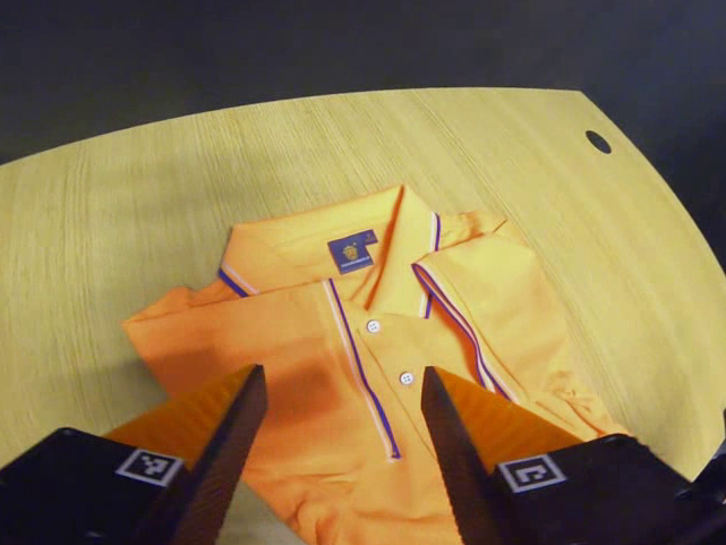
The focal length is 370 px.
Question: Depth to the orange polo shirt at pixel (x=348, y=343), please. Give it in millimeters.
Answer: about 243 mm

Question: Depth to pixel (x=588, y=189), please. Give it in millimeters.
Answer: about 412 mm

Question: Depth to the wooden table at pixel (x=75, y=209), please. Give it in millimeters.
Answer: about 244 mm

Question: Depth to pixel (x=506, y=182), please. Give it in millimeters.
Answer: about 374 mm

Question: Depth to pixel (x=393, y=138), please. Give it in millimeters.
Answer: about 363 mm

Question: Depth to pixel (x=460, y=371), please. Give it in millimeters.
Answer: about 260 mm

